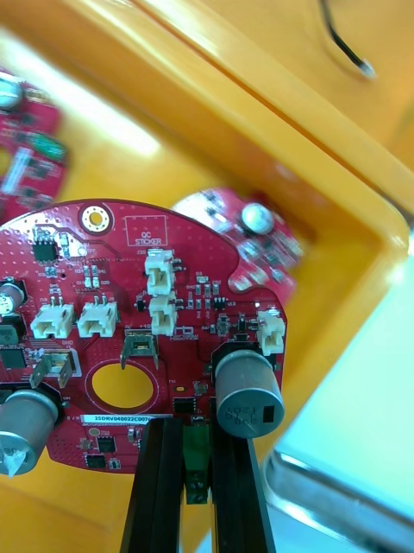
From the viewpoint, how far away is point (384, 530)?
268 mm

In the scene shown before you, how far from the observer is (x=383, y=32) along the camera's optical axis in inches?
7.97

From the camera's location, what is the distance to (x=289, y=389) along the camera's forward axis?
0.170 m

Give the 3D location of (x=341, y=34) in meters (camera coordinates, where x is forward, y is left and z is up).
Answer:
(0.200, -0.086, 0.140)

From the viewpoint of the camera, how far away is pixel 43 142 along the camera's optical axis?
0.188 meters

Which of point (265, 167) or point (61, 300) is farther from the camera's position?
point (265, 167)

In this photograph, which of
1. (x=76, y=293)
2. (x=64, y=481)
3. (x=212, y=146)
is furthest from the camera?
(x=64, y=481)

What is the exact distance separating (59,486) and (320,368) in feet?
0.667

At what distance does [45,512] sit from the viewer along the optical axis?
0.238 m

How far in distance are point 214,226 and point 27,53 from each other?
0.459 ft

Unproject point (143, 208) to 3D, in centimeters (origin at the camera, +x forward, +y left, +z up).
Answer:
(8.3, 1.3, 1.5)

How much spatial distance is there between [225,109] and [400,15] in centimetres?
15.2

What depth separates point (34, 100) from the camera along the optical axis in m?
0.184

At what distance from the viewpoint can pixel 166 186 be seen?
20.6 centimetres

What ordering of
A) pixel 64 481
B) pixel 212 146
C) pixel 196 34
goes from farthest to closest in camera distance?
pixel 64 481
pixel 212 146
pixel 196 34

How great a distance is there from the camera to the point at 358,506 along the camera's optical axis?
0.269 meters

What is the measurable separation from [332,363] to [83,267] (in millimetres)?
136

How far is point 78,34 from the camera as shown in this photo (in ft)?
0.486

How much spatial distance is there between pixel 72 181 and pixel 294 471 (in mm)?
260

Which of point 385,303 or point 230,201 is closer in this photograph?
point 230,201

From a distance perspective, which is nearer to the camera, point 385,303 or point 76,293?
point 76,293

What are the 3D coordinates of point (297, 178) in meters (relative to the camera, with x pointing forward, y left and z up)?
(0.154, -0.045, 0.041)

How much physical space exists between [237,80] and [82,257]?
102 millimetres
